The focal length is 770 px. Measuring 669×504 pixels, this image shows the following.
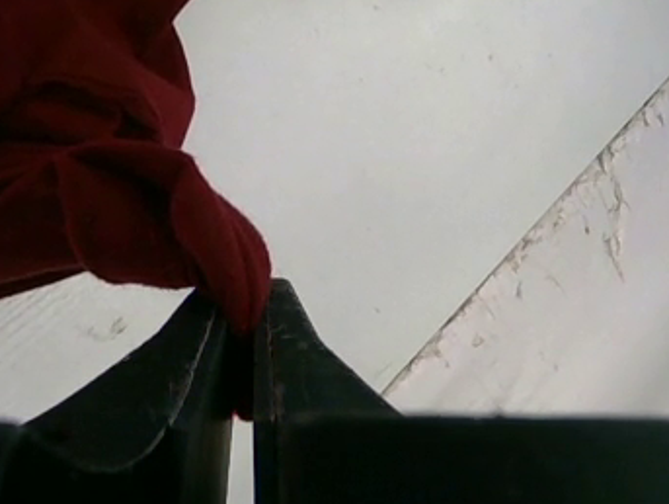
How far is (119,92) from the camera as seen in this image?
0.289 m

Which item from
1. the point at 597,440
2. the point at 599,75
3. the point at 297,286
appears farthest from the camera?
the point at 599,75

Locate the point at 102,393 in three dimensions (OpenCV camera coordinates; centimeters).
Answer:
(-2.7, 1.6, 8.7)

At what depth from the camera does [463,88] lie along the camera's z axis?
413 mm

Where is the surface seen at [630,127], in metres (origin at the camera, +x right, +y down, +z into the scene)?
(0.191, -0.081, 0.502)

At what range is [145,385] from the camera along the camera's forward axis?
0.090 meters

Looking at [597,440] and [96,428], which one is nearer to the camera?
[597,440]

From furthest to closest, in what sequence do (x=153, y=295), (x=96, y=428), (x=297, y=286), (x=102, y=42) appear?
(x=297, y=286) > (x=153, y=295) > (x=102, y=42) > (x=96, y=428)

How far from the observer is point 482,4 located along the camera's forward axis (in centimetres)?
40.9

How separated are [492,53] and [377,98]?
82 mm

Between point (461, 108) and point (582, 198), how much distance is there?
0.396 feet

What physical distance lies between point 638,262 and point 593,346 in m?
0.066

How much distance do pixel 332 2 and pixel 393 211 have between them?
0.367 ft

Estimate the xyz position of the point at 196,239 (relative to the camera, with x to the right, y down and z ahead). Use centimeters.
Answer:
(-2.4, -0.2, 13.0)

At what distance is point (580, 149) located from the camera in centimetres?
47.8

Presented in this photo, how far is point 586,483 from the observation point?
3.4 cm

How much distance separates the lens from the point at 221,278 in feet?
0.431

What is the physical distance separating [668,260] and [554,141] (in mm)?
155

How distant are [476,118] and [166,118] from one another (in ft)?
0.610

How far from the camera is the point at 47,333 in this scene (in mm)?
311

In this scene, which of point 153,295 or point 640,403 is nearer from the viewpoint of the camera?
point 153,295

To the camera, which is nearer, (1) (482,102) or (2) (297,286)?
(2) (297,286)

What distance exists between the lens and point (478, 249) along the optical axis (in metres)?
0.444
